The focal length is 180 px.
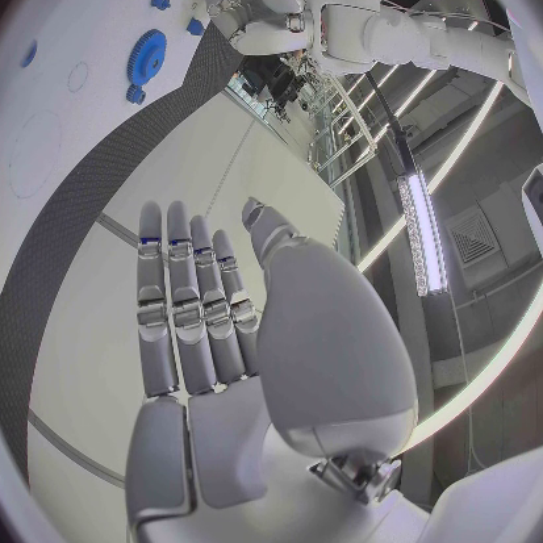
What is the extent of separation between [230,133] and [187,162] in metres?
0.347

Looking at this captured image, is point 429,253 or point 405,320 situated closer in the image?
point 429,253

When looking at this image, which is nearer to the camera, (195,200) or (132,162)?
(132,162)

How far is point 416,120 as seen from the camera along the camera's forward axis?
225.0cm

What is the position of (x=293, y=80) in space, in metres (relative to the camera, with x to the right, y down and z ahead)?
(0.217, -1.622, 1.468)

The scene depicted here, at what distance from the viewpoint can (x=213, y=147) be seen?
1.058 m

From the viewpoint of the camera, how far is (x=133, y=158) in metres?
0.260

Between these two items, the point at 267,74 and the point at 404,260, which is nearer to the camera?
the point at 267,74

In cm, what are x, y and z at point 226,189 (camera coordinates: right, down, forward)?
(-30.2, -43.6, 112.9)

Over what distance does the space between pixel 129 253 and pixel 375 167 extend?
3509mm

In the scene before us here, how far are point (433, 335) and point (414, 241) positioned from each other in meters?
2.236

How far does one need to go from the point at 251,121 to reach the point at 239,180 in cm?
39.4

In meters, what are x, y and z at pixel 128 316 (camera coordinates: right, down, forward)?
(-0.811, 0.202, 0.813)

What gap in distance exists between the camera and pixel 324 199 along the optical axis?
55.69 inches

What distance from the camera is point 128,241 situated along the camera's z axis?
32.22 inches

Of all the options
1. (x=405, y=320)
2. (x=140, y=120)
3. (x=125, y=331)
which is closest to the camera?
(x=140, y=120)

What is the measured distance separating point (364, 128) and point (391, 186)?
1678mm

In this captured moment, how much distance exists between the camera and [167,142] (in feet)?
3.034

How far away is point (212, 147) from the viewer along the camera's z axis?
1055mm

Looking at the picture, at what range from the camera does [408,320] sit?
6.918 ft

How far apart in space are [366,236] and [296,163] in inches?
77.79

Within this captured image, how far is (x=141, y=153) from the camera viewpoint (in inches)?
11.07

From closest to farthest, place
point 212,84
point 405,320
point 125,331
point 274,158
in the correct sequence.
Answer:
point 212,84, point 125,331, point 274,158, point 405,320
